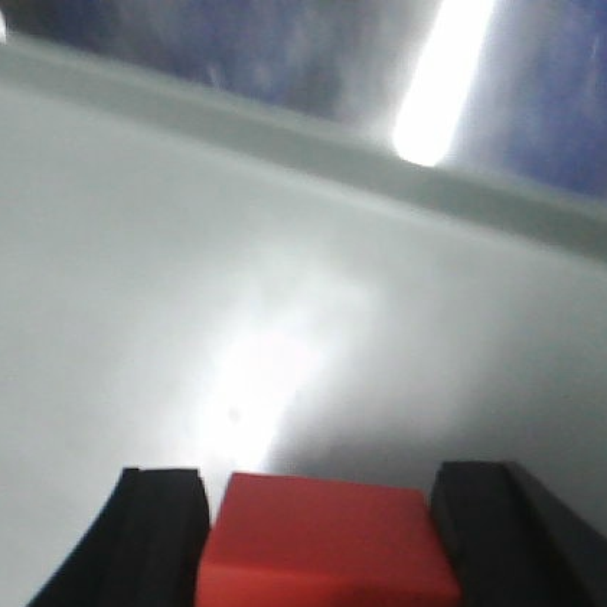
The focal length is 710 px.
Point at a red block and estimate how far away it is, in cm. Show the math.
Location: (329, 591)
Endpoints: (198, 583), (456, 583)
Size in pixels = 456 - 198 = 258 px
Physical size ~ 3.2 cm
Depth = focal length * physical size / size in pixels = 710 * 3.2 / 258 = 8.8 cm
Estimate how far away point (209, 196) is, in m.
0.220
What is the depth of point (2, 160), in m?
0.242
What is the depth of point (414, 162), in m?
0.195
